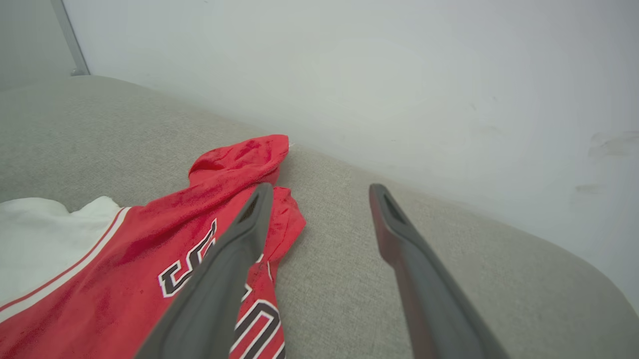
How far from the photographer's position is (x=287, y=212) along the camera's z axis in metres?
0.26

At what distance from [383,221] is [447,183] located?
1.713 feet

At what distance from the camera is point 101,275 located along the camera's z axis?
0.20 metres

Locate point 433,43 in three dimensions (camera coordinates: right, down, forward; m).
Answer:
(0.201, -0.231, 0.420)

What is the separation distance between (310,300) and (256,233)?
0.519 feet

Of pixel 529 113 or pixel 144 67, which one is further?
pixel 144 67

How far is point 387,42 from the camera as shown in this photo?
44.7cm

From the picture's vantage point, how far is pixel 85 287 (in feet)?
0.62

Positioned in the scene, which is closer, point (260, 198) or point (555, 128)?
point (260, 198)

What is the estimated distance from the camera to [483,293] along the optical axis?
0.817 feet

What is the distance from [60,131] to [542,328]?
65.7cm

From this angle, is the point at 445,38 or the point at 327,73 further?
the point at 327,73

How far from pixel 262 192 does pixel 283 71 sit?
0.52 meters

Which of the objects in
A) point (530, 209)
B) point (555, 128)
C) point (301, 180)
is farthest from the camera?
point (530, 209)

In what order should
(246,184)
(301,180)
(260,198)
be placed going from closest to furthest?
1. (260,198)
2. (246,184)
3. (301,180)

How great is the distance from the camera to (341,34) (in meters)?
0.47

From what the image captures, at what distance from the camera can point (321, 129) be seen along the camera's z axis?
594 millimetres

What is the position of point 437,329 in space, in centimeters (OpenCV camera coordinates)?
(2.7, 3.5, 5.5)

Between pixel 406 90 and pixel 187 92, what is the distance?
23.72 inches

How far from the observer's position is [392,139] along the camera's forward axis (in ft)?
1.76

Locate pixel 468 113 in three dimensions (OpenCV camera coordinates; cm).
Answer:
(28.2, -11.5, 45.3)

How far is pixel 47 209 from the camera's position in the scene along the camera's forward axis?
0.23 metres

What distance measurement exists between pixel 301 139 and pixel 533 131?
474 mm
